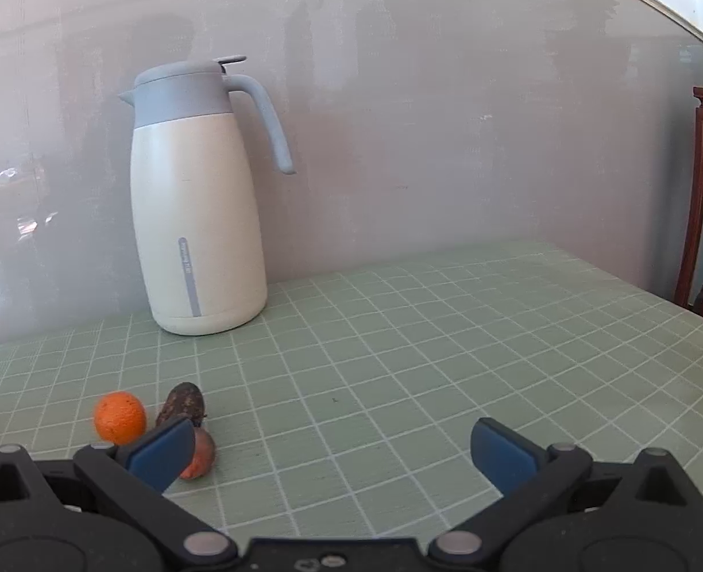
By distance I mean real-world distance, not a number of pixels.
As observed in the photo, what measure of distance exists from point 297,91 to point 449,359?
35.9 cm

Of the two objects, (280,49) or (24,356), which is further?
(280,49)

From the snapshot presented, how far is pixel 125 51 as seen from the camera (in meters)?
0.395

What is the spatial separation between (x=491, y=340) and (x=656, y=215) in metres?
0.772

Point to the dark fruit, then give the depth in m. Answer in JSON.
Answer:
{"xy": [182, 403], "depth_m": 0.253}

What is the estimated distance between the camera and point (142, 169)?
358 mm

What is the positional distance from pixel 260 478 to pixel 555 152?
67.6 centimetres

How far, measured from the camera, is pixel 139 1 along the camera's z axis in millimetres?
378

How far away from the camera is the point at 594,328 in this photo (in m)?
0.377

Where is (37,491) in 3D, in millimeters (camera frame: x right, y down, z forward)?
(-57, 36, 55)

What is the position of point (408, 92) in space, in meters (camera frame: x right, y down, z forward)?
(0.078, -0.262, 0.532)

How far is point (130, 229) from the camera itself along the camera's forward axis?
0.465 metres

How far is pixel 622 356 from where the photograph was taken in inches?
12.87

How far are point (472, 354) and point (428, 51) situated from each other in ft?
1.375

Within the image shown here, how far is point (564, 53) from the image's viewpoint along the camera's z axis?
595 mm

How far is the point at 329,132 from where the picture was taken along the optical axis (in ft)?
1.687

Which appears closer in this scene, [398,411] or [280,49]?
[398,411]

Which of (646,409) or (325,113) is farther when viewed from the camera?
(325,113)
